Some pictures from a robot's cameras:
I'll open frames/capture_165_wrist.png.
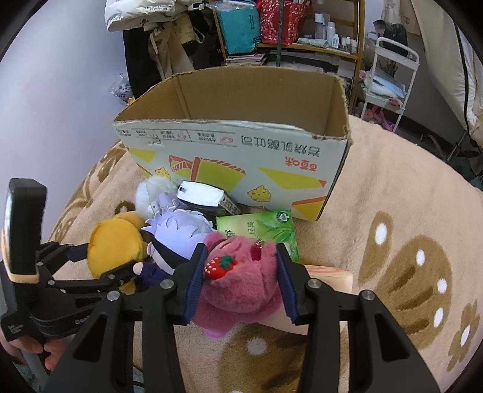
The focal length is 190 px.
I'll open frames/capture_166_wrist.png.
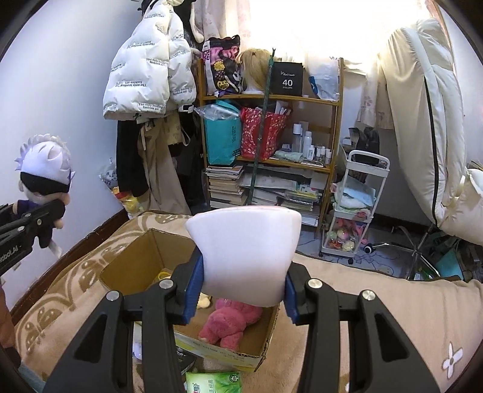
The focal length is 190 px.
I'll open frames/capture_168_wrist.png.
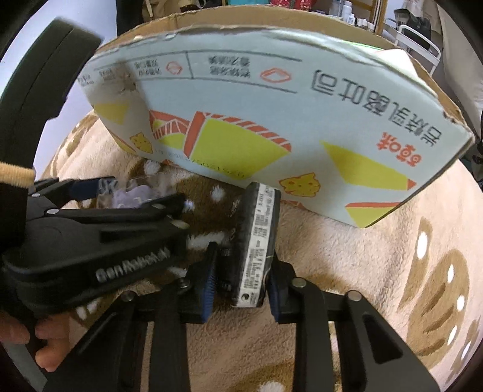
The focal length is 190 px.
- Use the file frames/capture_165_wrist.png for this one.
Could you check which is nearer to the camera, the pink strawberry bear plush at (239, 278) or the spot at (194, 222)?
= pink strawberry bear plush at (239, 278)
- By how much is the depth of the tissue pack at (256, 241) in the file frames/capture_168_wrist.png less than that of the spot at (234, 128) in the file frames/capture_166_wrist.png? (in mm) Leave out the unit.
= 767
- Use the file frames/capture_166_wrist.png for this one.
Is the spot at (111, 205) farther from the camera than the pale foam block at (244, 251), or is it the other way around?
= spot at (111, 205)
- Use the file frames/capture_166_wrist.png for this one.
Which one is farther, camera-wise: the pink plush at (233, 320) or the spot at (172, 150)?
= spot at (172, 150)
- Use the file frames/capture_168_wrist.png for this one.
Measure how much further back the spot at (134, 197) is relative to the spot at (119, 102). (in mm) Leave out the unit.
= 48
